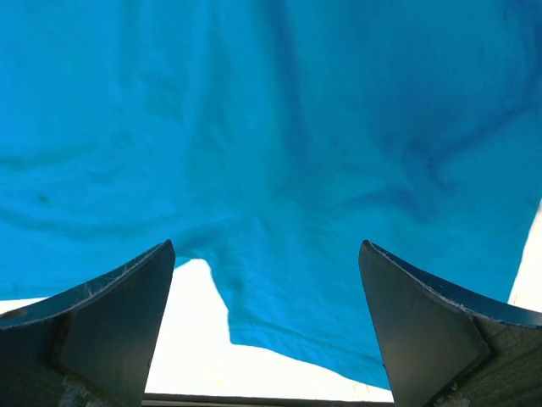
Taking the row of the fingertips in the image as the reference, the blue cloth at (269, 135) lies above it.
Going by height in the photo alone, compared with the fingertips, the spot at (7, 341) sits lower.
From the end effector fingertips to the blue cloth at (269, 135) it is 3.1 inches.
